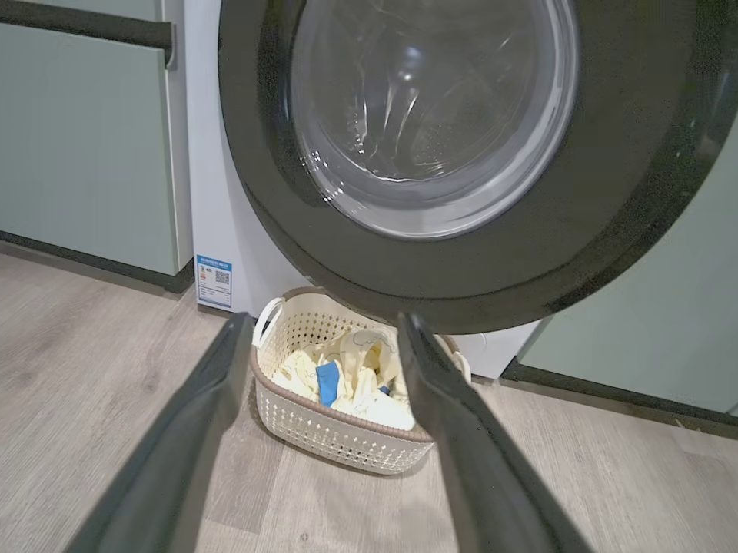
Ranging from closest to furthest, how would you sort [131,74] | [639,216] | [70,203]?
[639,216]
[131,74]
[70,203]

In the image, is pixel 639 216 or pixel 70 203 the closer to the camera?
pixel 639 216

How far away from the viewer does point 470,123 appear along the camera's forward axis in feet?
1.612

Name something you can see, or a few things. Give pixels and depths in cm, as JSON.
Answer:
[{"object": "basket", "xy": [334, 442], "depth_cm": 51.1}]

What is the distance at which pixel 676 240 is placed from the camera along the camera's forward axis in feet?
1.784

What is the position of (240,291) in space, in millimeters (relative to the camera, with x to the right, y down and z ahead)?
(-246, 30, 691)

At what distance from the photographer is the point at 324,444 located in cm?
52.3

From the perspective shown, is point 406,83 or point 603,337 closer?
point 406,83

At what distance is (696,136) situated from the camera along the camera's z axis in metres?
0.260

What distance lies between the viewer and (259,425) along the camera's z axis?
1.916 ft

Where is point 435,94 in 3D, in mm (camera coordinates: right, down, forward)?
(84, -232, 480)

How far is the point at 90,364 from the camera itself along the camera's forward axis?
23.62 inches

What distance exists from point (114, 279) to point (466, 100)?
781 mm

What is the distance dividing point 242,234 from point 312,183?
0.169m

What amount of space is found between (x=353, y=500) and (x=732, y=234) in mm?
630

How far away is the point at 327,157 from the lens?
53.6cm

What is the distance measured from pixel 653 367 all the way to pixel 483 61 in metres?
0.597

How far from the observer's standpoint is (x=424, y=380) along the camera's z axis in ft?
0.257
